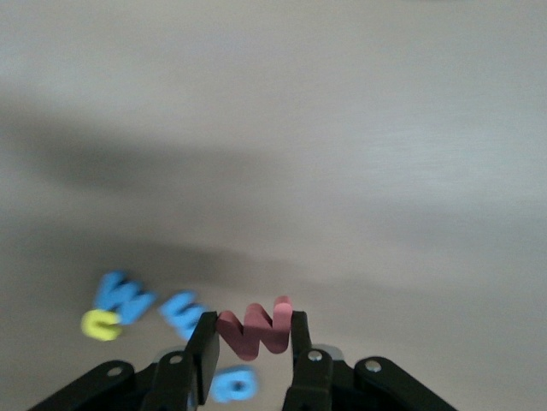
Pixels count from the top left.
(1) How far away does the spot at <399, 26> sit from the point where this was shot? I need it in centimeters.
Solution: 22 cm.
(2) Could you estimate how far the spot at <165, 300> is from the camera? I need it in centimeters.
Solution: 26 cm.
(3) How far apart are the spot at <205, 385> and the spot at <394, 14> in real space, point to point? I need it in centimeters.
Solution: 24 cm.
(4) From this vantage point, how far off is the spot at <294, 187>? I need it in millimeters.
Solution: 239 mm.
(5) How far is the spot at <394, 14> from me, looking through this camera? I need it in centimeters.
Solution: 22 cm.
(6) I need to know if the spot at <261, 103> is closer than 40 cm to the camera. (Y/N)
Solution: Y.
